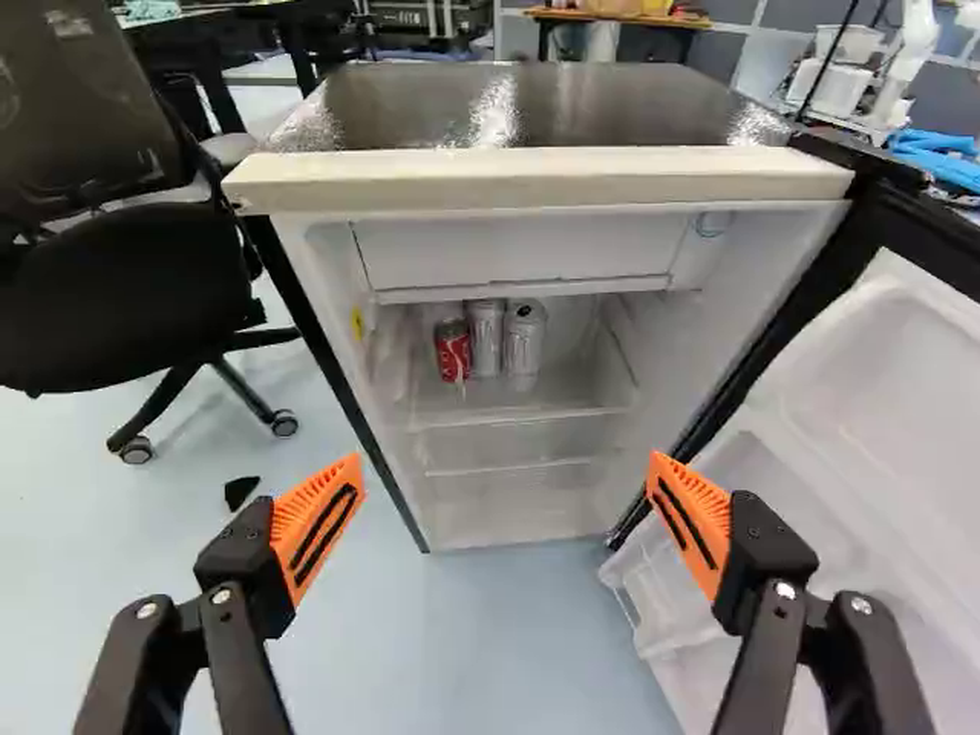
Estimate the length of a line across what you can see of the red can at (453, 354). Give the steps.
Actual size ≈ 10.0 cm
Endpoints: (450, 322), (456, 381)
Apparent size = √((456 − 450)² + (381 − 322)²) = 59 px
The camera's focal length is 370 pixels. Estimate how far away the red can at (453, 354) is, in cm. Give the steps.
Distance = focal length × actual size / apparent size = 370 × 10.0 / 59 = 62.7 cm
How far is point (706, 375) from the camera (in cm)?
45.4
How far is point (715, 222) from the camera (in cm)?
37.2
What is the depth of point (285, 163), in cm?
23.4
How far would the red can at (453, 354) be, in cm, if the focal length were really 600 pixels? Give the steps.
Distance = focal length × actual size / apparent size = 600 × 10.0 / 59 = 101.7 cm
